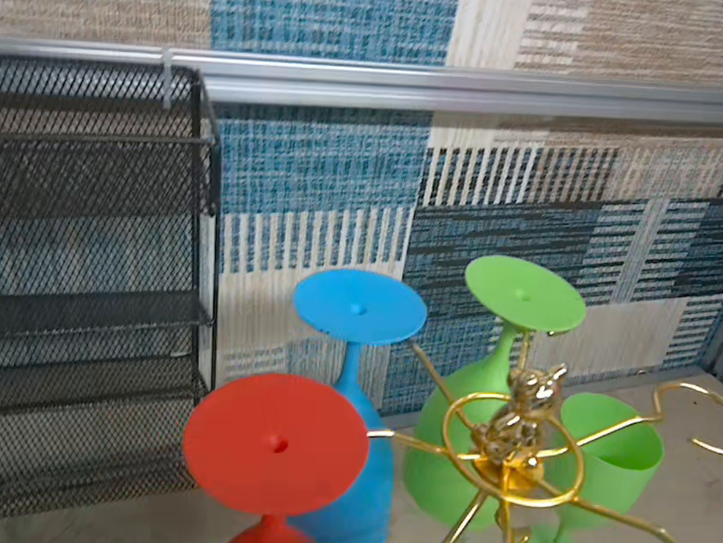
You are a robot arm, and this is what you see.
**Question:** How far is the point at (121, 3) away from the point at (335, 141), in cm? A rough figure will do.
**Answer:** 21cm.

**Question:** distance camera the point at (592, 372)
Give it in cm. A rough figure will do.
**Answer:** 85cm.

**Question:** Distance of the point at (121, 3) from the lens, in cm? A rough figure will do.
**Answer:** 43cm.

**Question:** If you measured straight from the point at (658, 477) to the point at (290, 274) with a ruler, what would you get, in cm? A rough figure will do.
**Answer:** 49cm.

